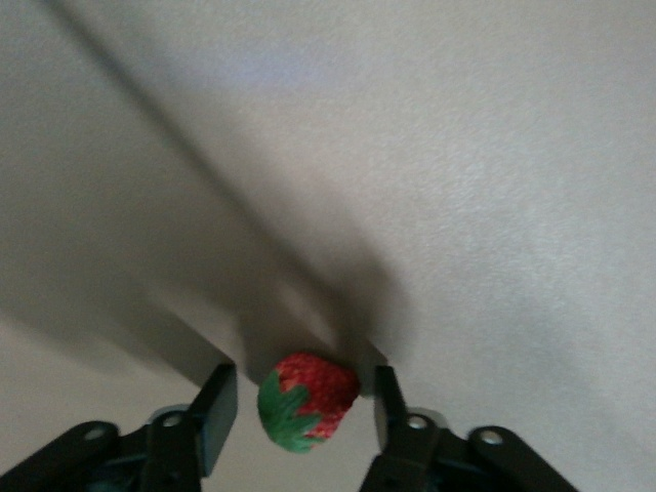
Input: Please report the distance between the lens and the small red strawberry.
Output: Maybe 0.131m.
Input: Give your best guess for how wide the small red strawberry is.
Output: Roughly 0.029m.
